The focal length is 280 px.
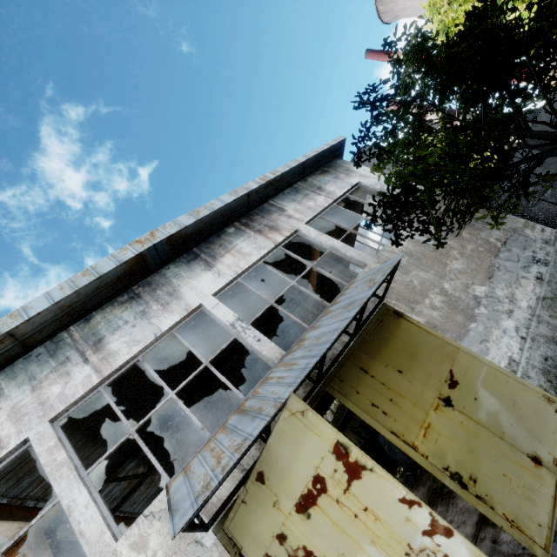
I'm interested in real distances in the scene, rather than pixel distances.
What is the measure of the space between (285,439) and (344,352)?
313 centimetres

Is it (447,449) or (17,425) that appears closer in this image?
(447,449)

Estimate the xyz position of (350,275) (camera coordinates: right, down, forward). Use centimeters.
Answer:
(318, -13, 1232)

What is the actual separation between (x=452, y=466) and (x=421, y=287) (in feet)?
13.6

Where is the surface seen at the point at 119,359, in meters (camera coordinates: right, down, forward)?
(-3.56, 1.82, 6.24)

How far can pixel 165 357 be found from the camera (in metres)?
10.6

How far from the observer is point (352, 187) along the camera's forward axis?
11.2 metres

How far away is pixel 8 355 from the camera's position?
6176 mm

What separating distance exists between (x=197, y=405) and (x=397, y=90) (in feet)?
51.1

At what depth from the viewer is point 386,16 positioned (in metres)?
65.4

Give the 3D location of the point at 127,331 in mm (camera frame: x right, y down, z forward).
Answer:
(-3656, 1275, 6742)

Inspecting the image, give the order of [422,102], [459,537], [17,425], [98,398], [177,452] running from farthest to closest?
[177,452] → [98,398] → [422,102] → [17,425] → [459,537]

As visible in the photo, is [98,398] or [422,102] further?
[98,398]

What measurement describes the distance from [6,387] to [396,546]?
7.55m

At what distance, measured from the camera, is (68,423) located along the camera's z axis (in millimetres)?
8398

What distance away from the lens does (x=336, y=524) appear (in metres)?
3.22

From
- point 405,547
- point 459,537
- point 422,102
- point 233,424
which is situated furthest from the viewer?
point 422,102

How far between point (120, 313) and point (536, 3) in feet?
34.6

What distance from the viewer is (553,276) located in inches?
307

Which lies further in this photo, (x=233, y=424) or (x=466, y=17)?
(x=466, y=17)

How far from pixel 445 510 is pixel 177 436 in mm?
12046

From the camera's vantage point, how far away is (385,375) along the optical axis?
19.4 feet

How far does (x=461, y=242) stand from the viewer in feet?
28.9
